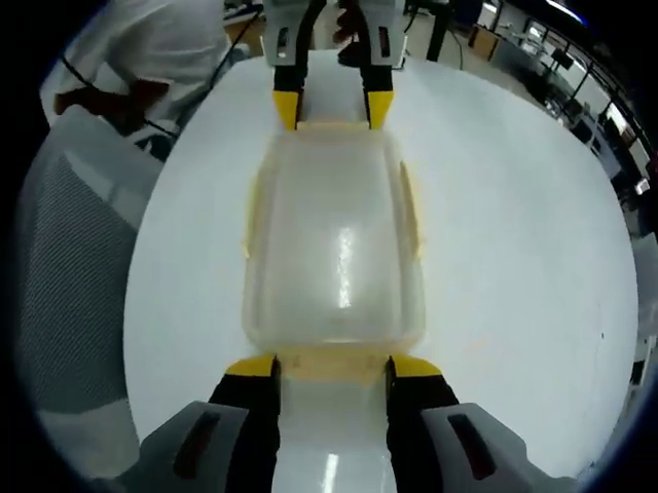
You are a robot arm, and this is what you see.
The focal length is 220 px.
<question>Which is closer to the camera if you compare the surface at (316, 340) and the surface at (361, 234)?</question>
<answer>the surface at (316, 340)</answer>
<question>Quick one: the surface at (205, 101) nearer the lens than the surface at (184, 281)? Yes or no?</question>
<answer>no</answer>
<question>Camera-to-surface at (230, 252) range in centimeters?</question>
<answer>around 14.2 cm</answer>
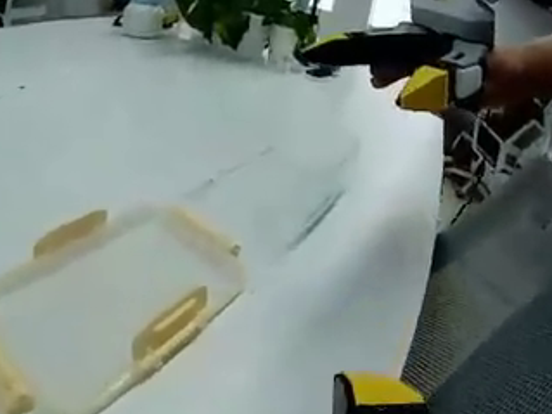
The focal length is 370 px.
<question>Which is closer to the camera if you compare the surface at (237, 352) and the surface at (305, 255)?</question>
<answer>the surface at (237, 352)</answer>
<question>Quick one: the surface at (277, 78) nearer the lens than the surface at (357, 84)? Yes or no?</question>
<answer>yes</answer>
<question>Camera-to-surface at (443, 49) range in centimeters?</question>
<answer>around 29.2 cm</answer>
